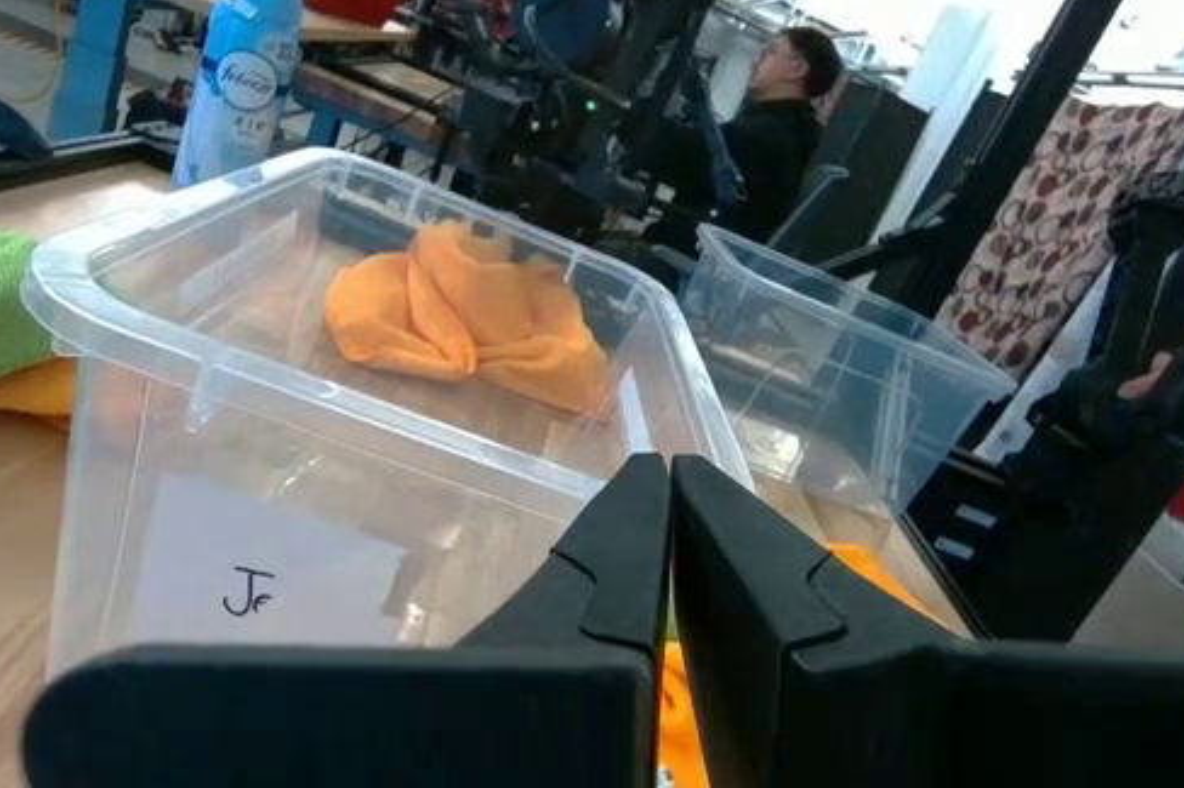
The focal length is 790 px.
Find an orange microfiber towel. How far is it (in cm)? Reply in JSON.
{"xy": [447, 313], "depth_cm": 38.9}
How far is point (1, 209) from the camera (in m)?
0.512
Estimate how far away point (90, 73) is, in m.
1.460
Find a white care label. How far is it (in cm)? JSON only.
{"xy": [260, 573], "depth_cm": 20.8}
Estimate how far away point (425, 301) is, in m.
0.386
